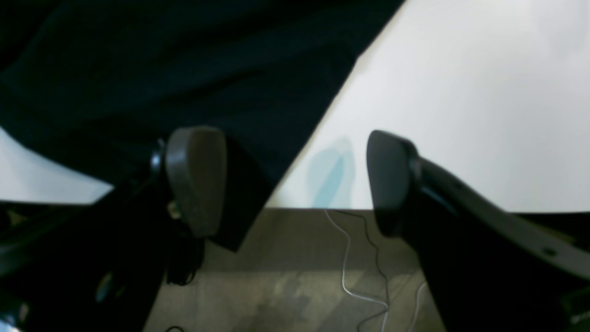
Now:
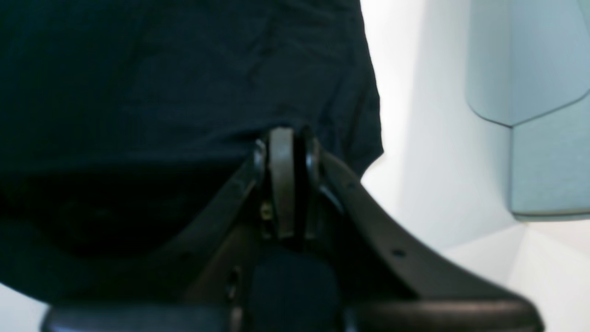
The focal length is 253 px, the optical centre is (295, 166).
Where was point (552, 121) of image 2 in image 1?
out of view
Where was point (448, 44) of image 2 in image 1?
out of view
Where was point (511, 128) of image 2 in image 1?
out of view
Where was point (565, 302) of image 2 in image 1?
out of view
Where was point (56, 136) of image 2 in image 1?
out of view
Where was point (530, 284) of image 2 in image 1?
out of view
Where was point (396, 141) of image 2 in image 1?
out of view
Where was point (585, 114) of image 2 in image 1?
out of view
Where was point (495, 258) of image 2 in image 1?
out of view
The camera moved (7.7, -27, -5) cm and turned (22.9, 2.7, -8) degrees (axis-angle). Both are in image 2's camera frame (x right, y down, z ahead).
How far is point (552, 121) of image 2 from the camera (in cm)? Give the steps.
Same point in image 1: out of view, so can't triangulate
Depth ~ 25.3 cm
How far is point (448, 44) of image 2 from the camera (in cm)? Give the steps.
Same point in image 1: out of view, so can't triangulate
Depth ~ 30.4 cm
